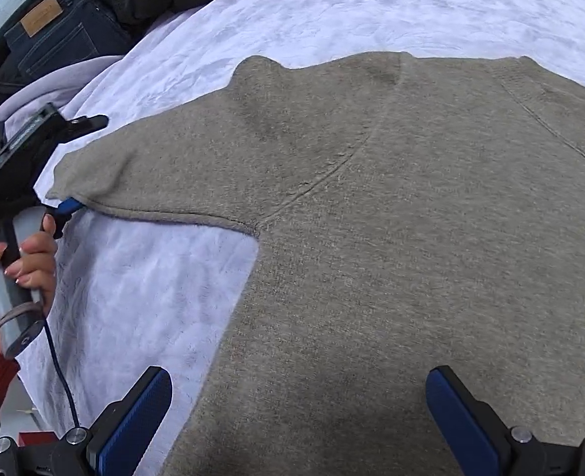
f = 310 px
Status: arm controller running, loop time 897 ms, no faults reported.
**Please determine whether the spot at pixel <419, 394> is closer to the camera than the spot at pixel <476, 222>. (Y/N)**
Y.

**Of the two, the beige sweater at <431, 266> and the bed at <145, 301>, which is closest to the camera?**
The beige sweater.

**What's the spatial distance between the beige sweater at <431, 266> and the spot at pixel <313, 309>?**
Roughly 6.7 cm.

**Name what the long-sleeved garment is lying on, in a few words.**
a pale, wrinkled cloth

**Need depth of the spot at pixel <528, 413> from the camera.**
Roughly 9.7 cm.

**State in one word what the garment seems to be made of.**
Fabric

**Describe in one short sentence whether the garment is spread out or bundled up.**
The garment is spread out mostly flat.

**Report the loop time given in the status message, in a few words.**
897 ms

